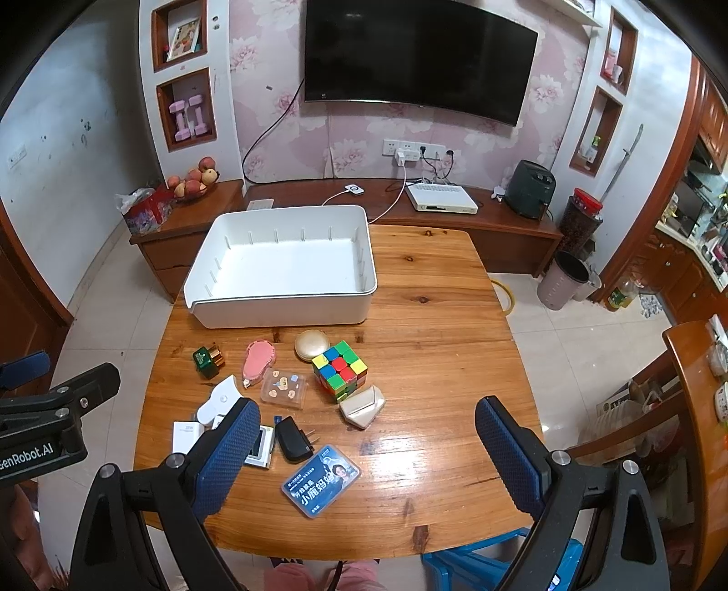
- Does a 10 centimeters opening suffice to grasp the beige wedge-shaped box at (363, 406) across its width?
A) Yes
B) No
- A
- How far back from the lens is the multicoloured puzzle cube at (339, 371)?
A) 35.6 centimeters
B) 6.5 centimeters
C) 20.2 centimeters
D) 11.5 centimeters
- A
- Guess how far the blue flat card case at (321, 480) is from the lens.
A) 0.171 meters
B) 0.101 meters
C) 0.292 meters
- C
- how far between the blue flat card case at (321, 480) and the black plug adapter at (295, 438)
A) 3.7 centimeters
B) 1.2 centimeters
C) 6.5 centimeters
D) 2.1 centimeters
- C
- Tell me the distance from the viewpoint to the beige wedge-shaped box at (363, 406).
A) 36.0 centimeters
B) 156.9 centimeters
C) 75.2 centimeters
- A
